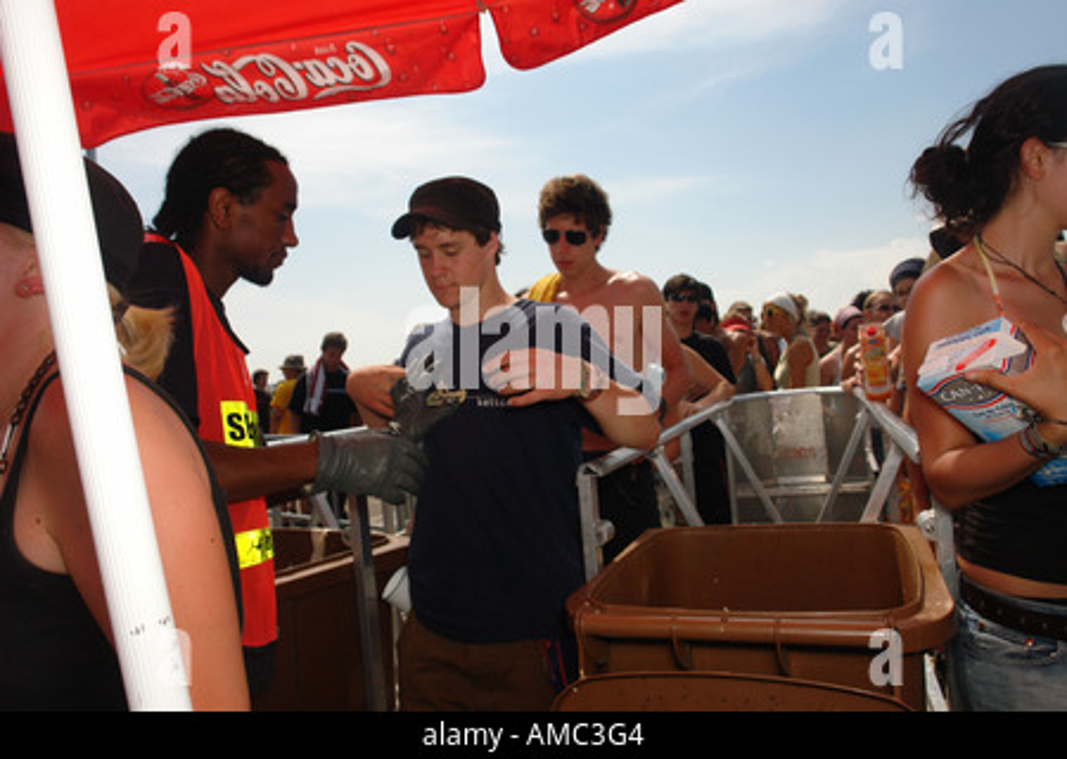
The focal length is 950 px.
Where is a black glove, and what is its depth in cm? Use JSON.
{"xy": [371, 463], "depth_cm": 178.5}
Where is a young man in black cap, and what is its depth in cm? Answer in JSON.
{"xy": [496, 463], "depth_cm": 201.6}
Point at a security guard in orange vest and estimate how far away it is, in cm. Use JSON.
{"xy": [212, 366], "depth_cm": 177.2}
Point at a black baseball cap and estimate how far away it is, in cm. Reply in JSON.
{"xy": [451, 207], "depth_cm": 215.2}
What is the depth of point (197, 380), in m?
1.742
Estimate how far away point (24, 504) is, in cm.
103.5
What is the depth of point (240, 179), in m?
2.107
